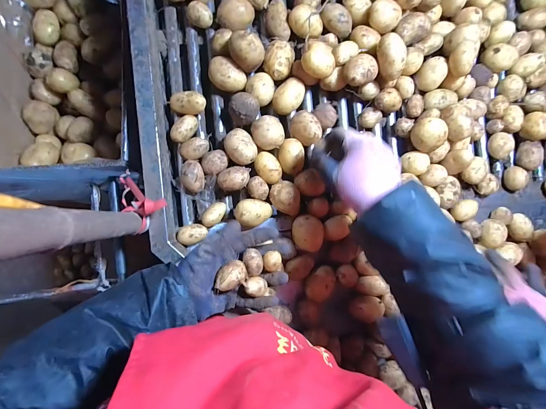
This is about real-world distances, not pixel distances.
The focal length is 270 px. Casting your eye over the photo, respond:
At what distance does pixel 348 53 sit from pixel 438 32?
19.1cm

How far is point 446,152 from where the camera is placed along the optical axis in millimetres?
474

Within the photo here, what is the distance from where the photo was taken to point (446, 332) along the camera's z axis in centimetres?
25.4

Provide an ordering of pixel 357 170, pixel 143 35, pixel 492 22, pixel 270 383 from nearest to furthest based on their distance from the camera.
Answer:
pixel 270 383, pixel 357 170, pixel 143 35, pixel 492 22

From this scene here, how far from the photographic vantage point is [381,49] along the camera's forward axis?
0.414 m

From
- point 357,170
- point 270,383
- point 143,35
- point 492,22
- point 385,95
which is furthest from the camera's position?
point 492,22

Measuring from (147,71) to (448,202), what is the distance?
1.715ft

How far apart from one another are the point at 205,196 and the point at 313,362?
0.298m

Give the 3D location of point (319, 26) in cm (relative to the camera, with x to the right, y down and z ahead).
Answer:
(7.7, -29.1, 44.5)

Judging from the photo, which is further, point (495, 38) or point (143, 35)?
point (495, 38)

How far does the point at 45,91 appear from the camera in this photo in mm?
535

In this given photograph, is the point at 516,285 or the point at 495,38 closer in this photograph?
the point at 516,285

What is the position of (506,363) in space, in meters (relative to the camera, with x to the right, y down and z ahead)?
(0.184, 0.126, 0.215)

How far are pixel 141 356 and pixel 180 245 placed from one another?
21.8 cm

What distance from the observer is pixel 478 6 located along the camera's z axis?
0.478 metres

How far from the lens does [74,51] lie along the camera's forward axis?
1.797ft

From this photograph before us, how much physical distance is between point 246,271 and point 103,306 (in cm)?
16.1

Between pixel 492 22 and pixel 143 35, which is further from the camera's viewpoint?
pixel 492 22

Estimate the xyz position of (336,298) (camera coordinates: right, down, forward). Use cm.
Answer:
(10.5, 15.5, 44.9)

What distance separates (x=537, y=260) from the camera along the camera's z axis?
53.0 centimetres

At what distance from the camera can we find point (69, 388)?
0.777ft

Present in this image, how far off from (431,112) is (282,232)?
327 millimetres

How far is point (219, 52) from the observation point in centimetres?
42.8
